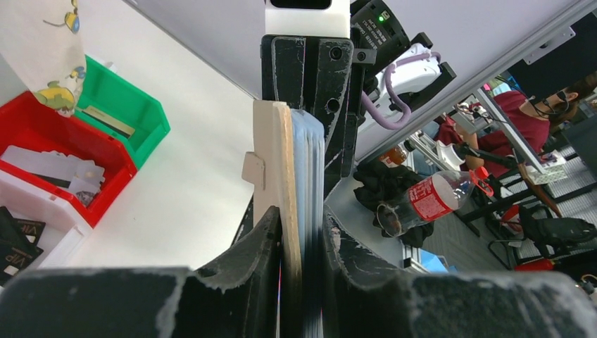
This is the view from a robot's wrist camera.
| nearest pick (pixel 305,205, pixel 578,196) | pixel 305,205 |
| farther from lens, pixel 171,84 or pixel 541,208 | pixel 541,208 |
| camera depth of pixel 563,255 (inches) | 138 |
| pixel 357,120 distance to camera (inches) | 9 |
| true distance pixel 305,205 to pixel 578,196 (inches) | 190 |
